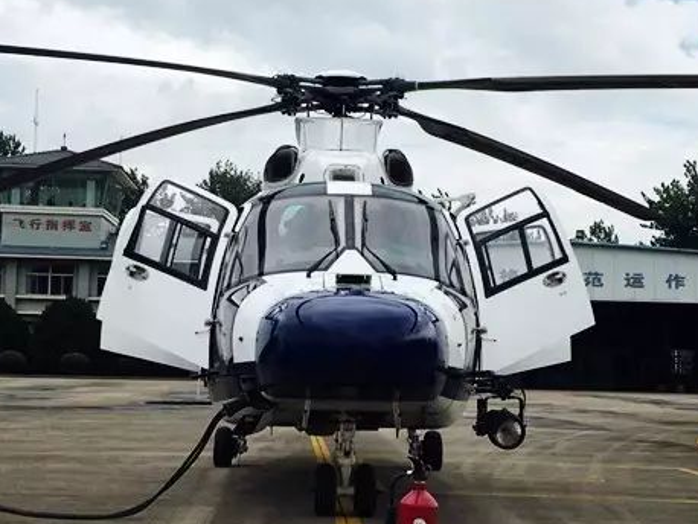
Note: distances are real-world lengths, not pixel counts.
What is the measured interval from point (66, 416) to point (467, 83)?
14.6 metres

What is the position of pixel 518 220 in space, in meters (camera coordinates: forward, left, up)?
(11.57, -1.66, 0.41)

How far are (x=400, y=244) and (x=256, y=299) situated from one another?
149cm

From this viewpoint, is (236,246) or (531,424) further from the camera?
(531,424)

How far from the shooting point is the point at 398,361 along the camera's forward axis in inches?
320

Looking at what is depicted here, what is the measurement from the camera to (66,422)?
21197mm

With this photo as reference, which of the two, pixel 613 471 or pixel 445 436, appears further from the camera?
pixel 445 436

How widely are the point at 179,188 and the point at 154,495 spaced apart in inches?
116

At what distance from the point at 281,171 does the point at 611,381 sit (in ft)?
168

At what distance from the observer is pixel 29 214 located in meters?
61.3

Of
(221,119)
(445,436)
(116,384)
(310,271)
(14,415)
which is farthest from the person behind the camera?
(116,384)

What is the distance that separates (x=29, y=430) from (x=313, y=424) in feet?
35.3

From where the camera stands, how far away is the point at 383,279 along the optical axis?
30.7ft

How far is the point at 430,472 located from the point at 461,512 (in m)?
2.73

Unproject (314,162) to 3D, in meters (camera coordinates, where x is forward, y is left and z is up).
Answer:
(11.77, 0.34, 0.99)

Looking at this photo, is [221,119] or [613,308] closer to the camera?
[221,119]

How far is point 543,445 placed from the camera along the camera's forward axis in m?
18.3

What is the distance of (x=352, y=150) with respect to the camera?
40.1ft

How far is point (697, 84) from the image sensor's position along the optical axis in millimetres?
9362

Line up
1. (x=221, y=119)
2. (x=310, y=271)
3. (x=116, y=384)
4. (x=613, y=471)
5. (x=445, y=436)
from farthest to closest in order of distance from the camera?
(x=116, y=384)
(x=445, y=436)
(x=613, y=471)
(x=221, y=119)
(x=310, y=271)

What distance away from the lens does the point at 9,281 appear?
6097 cm

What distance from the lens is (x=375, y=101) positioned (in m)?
12.0

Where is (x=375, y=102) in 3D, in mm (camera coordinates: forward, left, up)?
(12011, -271, 1614)
